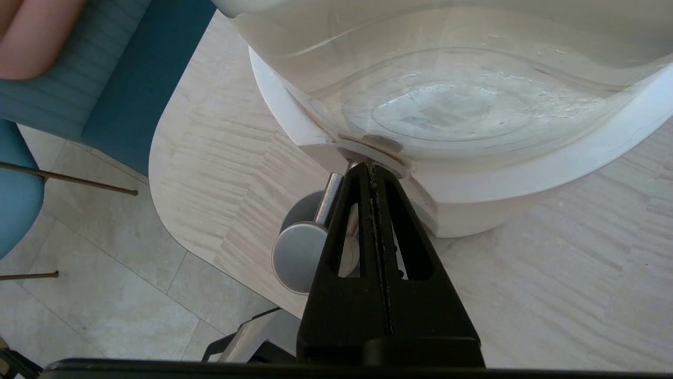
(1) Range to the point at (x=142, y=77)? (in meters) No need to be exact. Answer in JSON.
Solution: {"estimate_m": 0.93}
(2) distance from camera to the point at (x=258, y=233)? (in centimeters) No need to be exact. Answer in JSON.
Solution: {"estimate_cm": 41}
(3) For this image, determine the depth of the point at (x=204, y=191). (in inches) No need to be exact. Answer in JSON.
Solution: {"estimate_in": 18}
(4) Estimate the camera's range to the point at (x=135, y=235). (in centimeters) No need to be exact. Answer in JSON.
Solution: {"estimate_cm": 142}
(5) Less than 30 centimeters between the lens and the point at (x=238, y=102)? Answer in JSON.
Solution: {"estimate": false}
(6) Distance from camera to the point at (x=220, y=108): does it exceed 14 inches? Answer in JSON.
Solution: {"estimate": true}
